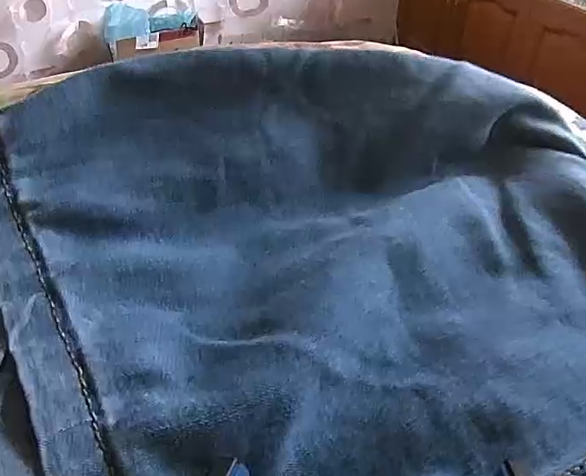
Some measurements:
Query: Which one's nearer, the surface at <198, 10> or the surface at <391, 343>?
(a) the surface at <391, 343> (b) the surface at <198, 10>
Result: (a)
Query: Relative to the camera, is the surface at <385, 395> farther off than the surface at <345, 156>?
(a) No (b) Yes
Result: (a)
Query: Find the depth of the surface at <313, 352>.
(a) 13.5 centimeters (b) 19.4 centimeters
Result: (a)
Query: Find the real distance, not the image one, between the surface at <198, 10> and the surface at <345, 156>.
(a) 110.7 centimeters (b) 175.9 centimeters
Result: (b)
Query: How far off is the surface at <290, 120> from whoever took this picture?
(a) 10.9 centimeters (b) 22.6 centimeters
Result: (b)
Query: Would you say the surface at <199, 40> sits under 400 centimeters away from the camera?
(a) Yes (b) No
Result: (a)
